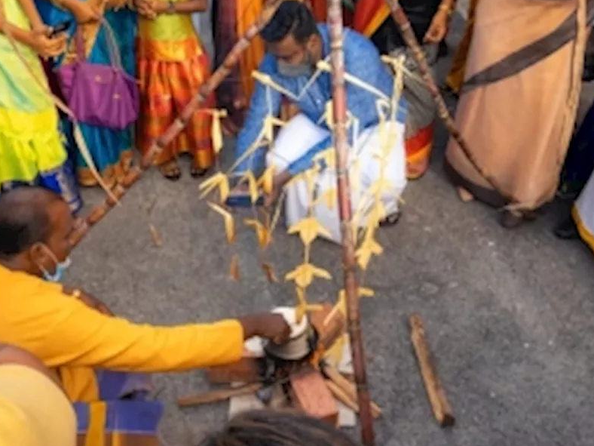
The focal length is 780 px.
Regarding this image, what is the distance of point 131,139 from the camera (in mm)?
3962

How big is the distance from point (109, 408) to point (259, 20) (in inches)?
51.6

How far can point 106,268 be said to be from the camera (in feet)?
11.2

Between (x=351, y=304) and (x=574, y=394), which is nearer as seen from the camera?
(x=351, y=304)

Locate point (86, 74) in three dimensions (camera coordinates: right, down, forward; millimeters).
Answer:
(-932, -657, 3390)

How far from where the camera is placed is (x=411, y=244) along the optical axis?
11.6 feet

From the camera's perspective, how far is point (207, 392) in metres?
2.82

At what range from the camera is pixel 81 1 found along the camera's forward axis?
3.21 m

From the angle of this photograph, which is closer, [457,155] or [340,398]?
[340,398]

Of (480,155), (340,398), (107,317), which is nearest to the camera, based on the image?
(107,317)

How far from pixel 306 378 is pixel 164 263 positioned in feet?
3.40

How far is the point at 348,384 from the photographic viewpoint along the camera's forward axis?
9.29 ft

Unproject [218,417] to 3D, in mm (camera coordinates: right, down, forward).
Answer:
(-281, 700, 2788)

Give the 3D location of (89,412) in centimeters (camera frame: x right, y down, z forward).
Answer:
(-64, 58, 235)

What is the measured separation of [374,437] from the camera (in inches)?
102

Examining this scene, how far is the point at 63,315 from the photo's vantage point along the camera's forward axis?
1.97 meters

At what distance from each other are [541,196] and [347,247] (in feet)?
5.41

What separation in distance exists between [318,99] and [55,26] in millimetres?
1156

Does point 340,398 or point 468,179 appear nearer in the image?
point 340,398

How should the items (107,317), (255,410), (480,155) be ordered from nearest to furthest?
(255,410) → (107,317) → (480,155)

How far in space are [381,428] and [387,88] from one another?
1.43m

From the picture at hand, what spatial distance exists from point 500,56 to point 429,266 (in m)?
0.94

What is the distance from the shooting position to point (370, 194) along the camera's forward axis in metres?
2.78
